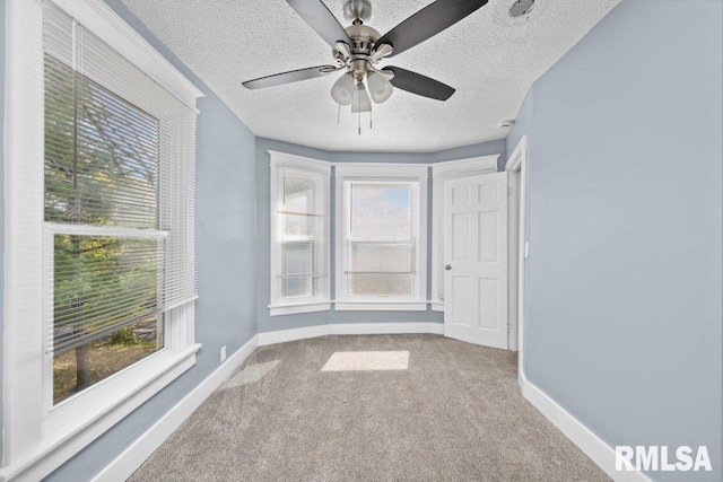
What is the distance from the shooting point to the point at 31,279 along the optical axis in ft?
3.62

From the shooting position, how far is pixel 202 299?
2281 mm

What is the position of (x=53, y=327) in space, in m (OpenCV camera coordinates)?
(-1.25, 0.35, 1.20)

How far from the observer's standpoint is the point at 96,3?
134 centimetres

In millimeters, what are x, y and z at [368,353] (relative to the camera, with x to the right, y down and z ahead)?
(80, 1228, 3197)

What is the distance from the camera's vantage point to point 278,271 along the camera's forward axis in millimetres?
3570

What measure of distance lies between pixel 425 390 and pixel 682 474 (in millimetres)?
1474

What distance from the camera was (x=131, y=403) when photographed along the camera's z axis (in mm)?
1553

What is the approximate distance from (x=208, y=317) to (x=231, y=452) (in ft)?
3.33

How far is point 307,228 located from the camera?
147 inches

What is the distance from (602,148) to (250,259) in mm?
3088

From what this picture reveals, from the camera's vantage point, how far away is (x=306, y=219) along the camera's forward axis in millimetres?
3729

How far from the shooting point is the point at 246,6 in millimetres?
1538

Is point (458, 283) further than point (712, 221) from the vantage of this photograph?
Yes

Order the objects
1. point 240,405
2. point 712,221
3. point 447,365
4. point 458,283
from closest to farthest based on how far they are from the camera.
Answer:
1. point 712,221
2. point 240,405
3. point 447,365
4. point 458,283

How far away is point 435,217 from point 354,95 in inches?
96.0

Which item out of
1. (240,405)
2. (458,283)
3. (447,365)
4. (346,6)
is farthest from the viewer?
(458,283)

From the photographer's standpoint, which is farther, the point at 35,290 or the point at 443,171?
the point at 443,171

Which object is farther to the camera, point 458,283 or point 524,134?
point 458,283

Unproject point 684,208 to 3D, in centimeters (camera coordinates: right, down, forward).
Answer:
(132, -13, 120)

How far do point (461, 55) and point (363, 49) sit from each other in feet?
2.99

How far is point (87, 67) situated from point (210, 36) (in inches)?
28.3

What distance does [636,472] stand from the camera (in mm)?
1394
